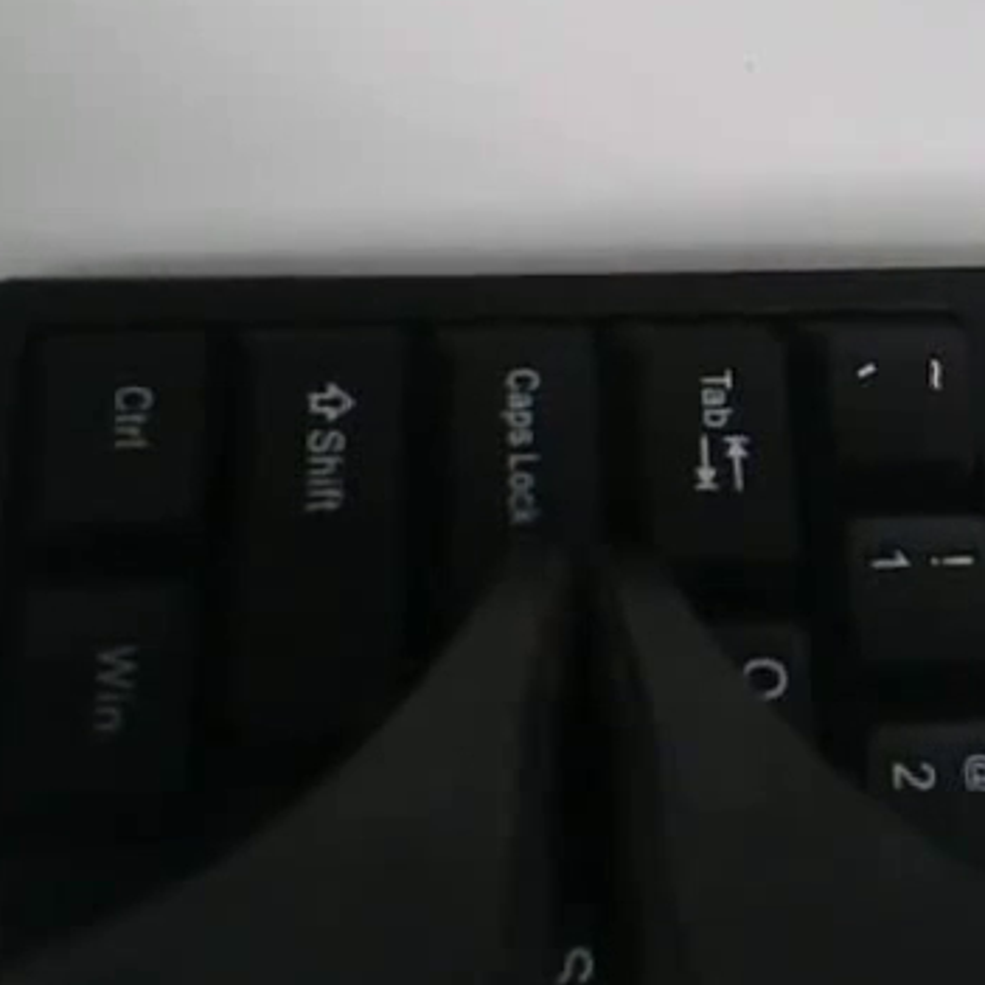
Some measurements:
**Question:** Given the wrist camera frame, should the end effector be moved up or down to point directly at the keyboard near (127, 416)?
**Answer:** up

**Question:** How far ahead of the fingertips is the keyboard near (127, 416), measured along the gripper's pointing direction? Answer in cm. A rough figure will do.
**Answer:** 2

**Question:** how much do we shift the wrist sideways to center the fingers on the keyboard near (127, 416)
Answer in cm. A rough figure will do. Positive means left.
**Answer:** +4

